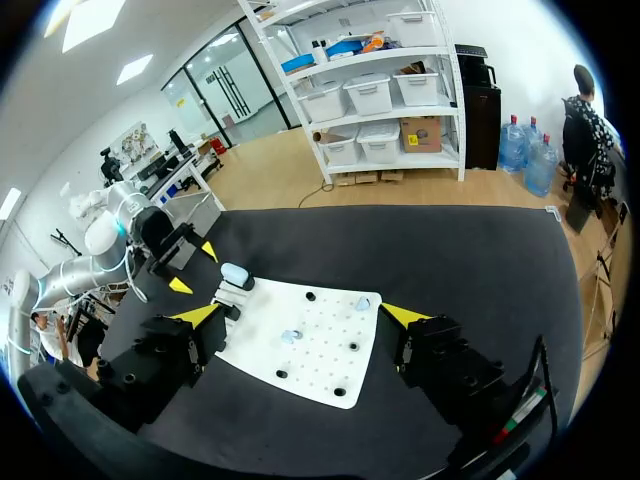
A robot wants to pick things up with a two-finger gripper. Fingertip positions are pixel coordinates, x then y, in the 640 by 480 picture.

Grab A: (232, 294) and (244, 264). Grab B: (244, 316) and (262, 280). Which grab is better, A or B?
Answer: A

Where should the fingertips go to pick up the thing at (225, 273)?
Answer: [[235, 292], [246, 268]]

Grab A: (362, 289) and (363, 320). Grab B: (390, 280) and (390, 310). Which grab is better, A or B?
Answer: A

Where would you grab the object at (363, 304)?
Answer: [[363, 293], [363, 315]]

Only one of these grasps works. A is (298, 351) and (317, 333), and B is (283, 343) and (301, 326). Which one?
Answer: B

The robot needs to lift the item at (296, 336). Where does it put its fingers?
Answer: [[284, 323], [302, 359]]

